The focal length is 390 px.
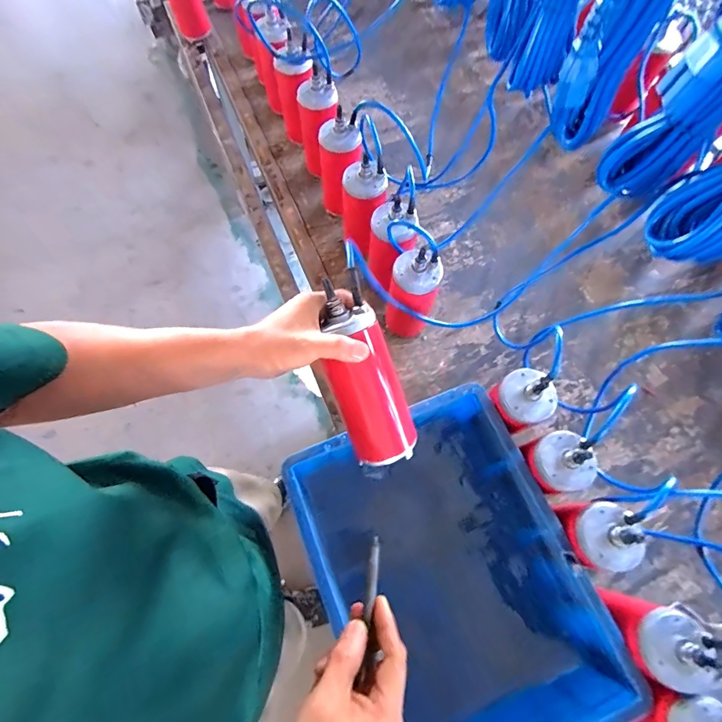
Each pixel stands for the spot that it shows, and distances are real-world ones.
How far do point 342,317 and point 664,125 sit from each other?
34.4cm

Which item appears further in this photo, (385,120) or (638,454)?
(385,120)

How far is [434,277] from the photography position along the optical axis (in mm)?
574

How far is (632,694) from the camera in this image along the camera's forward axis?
41.7cm

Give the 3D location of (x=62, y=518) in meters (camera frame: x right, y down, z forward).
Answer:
(-0.172, 0.091, 0.223)

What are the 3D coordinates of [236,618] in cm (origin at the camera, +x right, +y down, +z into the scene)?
(-10.9, 22.5, 33.7)

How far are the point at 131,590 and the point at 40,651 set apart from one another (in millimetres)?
60

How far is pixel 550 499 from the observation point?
632 mm

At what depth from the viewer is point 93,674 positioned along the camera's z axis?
0.200 meters

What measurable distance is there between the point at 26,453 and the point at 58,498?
37 mm

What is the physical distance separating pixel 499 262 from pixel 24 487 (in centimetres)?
80.2

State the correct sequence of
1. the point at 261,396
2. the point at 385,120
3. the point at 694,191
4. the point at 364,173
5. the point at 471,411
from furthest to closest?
1. the point at 261,396
2. the point at 385,120
3. the point at 364,173
4. the point at 471,411
5. the point at 694,191

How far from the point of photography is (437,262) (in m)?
0.579

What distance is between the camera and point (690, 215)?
36.2 centimetres

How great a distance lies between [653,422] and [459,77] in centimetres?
95.5

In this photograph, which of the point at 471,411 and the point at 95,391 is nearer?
the point at 95,391

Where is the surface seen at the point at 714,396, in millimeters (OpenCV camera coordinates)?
(623, 63, 680)

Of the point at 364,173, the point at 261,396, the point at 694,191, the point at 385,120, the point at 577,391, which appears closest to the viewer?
the point at 694,191

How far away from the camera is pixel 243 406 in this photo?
1.406m

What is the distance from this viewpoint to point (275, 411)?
4.788 feet

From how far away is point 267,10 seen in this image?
2.469 feet

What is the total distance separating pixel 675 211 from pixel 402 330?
1.403ft

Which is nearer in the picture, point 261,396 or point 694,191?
point 694,191
